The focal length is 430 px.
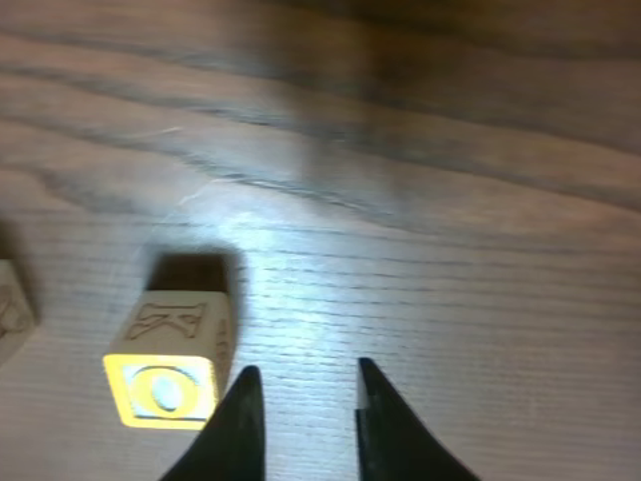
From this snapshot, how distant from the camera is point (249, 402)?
0.075m

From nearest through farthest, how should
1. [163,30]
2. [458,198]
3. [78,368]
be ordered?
1. [163,30]
2. [458,198]
3. [78,368]

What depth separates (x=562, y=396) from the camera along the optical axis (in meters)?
0.162

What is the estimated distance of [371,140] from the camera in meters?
0.117

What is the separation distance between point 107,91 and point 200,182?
34mm

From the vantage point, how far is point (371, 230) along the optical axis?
130 millimetres

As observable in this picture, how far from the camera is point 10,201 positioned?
0.412 feet

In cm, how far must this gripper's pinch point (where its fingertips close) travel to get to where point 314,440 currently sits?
9.3

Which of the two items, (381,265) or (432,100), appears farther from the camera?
(381,265)

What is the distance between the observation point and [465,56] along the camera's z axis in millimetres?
108

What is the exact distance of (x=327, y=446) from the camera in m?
0.177

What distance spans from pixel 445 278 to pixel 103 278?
11.0 centimetres

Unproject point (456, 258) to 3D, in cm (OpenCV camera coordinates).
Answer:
(4.1, 0.5, 13.5)

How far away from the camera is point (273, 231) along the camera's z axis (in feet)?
0.428

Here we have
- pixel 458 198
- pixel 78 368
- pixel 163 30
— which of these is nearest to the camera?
pixel 163 30

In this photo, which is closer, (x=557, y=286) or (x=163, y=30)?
(x=163, y=30)

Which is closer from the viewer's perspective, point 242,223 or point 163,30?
point 163,30

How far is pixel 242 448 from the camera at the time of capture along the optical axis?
2.55 inches

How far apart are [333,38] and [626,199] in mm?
93

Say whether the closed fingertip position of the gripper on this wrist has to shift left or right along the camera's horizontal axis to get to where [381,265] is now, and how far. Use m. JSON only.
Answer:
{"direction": "right", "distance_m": 0.024}

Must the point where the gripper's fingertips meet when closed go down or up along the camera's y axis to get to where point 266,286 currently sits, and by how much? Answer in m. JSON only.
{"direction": "up", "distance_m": 0.019}

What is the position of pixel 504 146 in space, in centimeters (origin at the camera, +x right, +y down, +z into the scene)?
(4.9, -2.5, 11.8)

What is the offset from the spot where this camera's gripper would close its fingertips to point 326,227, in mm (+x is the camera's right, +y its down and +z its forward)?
(7, -38, 35)

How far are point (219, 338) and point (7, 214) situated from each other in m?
0.076

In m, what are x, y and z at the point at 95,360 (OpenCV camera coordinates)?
(-0.084, 0.044, 0.156)

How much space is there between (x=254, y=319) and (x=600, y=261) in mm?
110
